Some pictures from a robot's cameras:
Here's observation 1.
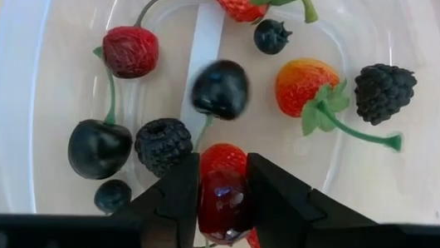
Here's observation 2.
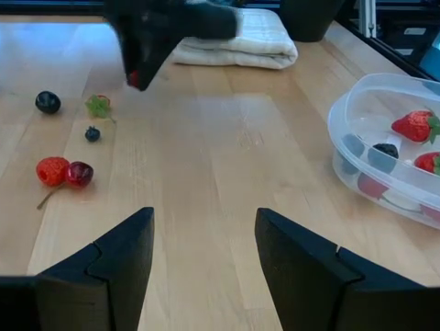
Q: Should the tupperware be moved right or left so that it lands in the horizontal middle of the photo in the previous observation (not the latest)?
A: Right
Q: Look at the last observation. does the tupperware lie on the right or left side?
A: Right
